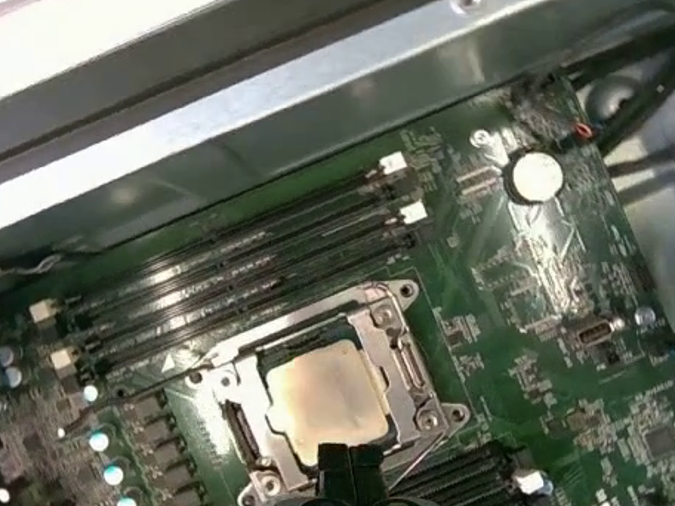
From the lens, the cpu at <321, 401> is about 23.5 centimeters away.
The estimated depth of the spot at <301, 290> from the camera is 24.0 centimeters.
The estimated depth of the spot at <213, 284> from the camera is 23.9 centimeters.
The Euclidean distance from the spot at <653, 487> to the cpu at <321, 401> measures 14.4 centimeters.
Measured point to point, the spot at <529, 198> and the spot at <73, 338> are 19.1 centimeters apart.
